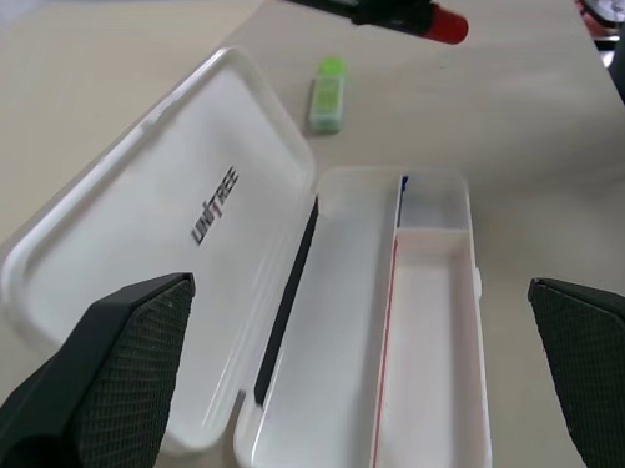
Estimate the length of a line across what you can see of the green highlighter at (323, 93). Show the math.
Real span ≈ 2.4 cm
Edges: (311, 93), (341, 94)
Span in the image = √((341 - 311)² + (94 - 93)²) = 30 px
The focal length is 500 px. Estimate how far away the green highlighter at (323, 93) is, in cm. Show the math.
Distance from the camera = focal length · real span / span in the image = 500 · 2.4 / 30 = 40.0 cm
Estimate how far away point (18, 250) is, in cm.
13.2
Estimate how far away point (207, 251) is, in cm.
18.8
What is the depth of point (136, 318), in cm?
7.4
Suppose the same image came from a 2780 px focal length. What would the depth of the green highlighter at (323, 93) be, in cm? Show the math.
Distance from the camera = focal length · real span / span in the image = 2780 · 2.4 / 30 = 222.4 cm
